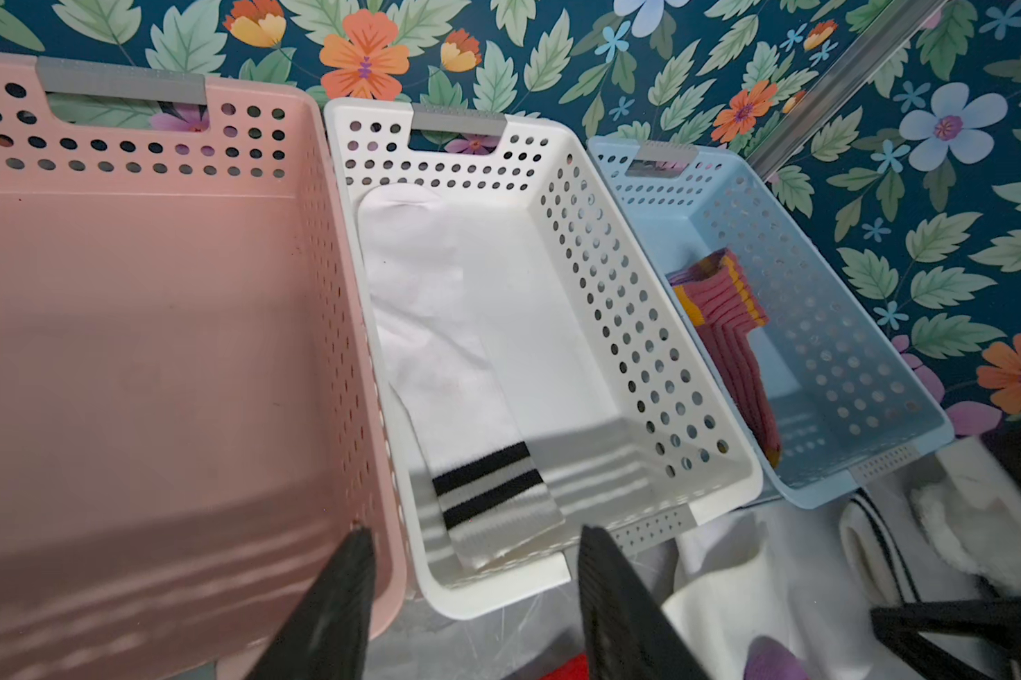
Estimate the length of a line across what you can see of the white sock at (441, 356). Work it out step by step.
True size ≈ 26.5 cm
Edge pixels: (379, 187), (513, 547)
Size in the image = √((513 - 379)² + (547 - 187)²) = 384 px
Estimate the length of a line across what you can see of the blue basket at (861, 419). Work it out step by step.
True size ≈ 30.1 cm
Edge pixels: (692, 146), (874, 477)
Size in the image = √((874 - 692)² + (477 - 146)²) = 378 px
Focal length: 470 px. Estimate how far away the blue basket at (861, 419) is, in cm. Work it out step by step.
Distance = focal length × true size / size in the image = 470 × 30.1 / 378 = 37.4 cm
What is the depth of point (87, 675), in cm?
18.9
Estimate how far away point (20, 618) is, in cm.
19.1
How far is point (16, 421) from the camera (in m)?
0.224
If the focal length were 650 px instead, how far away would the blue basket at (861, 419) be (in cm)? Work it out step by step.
Distance = focal length × true size / size in the image = 650 × 30.1 / 378 = 51.8 cm
